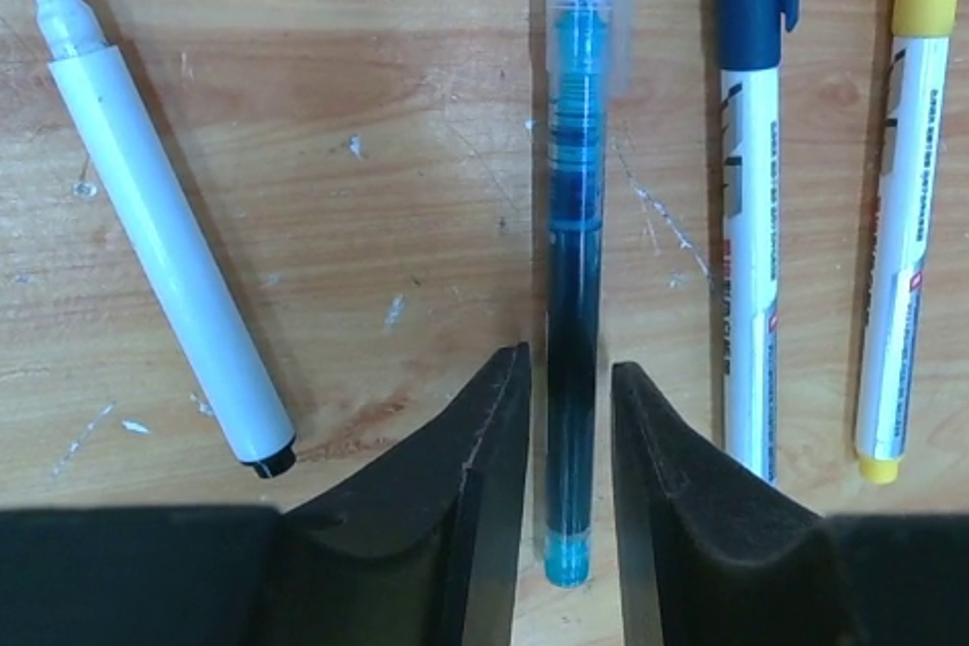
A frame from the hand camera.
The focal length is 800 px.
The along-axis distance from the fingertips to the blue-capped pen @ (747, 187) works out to 2.5 cm.
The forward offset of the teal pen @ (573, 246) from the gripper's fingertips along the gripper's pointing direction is 1.1 cm.
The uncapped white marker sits 7.3 cm from the gripper's fingertips.
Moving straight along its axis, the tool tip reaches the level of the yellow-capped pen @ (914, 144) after 3.9 cm.
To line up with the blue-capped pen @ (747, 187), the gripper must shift right.
